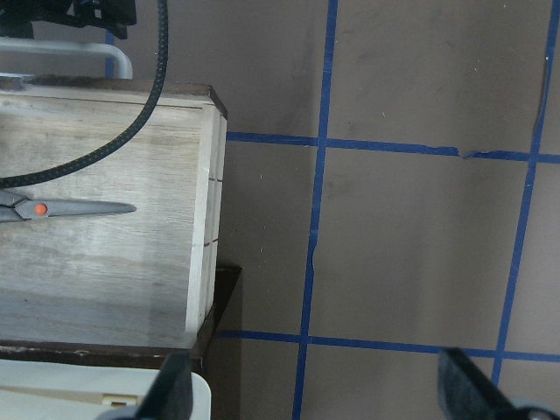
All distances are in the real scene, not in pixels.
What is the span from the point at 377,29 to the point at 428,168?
0.162 metres

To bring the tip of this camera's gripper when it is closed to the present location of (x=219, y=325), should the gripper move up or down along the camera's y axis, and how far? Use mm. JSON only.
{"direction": "down", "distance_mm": 35}

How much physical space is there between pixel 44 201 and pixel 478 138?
445 millimetres

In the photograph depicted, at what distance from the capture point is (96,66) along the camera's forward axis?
45.2 cm

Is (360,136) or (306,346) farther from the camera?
(306,346)

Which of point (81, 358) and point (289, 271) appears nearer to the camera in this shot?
point (81, 358)

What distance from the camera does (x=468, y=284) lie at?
0.479 m

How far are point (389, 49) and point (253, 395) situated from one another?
17.28 inches

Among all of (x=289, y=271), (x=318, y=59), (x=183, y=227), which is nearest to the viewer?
(x=183, y=227)

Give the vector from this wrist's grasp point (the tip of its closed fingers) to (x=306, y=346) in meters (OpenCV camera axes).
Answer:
(0.019, 0.108, 0.336)

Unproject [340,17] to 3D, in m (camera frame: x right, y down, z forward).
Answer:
(0.064, -0.209, 0.436)

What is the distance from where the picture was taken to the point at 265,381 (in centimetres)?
50.5

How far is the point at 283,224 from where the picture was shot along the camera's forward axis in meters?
0.474

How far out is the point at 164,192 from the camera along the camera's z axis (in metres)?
0.357

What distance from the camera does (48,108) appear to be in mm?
323

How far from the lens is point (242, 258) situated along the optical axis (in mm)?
482

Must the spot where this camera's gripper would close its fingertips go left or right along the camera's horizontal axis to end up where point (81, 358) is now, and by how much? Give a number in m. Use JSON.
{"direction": "left", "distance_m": 0.148}

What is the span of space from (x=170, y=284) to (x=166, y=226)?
0.052 m

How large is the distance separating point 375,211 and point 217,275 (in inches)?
7.66

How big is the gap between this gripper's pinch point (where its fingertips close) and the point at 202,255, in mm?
168

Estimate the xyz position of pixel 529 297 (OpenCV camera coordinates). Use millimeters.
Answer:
(294, 101, 479)

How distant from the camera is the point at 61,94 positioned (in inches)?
11.93

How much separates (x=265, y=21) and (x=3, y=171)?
0.297 meters

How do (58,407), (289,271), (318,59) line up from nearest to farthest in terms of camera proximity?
(58,407) → (318,59) → (289,271)

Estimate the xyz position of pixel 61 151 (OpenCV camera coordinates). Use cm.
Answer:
(-19.4, -5.3, 35.9)

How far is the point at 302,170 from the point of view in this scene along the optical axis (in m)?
0.463

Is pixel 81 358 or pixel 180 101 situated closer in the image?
pixel 81 358
